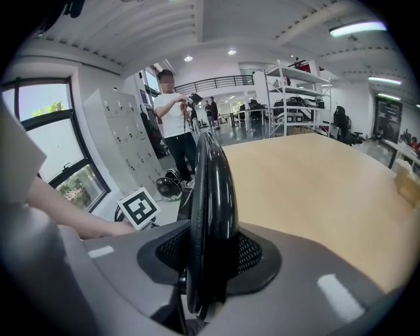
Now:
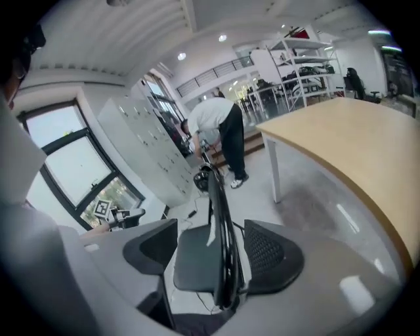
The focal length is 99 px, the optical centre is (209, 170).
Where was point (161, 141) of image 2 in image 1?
[137, 139]
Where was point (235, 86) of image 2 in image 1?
[231, 100]
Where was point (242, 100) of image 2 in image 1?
[232, 114]
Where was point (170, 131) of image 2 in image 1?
[151, 130]
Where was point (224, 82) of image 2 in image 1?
[222, 94]
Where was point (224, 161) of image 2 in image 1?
[192, 171]
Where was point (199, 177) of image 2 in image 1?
[161, 182]
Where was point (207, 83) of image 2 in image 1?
[204, 90]
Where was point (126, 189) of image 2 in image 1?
[95, 178]
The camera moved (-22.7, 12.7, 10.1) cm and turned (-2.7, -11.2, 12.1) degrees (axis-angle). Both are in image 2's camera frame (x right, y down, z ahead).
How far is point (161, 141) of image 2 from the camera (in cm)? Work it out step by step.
Same point in image 1: (137, 139)
Lens distortion: too large to triangulate
Estimated depth ≈ 152.7 cm
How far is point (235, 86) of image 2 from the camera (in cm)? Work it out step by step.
Same point in image 1: (231, 100)
Lens distortion: too large to triangulate
Estimated depth ≈ 517.9 cm
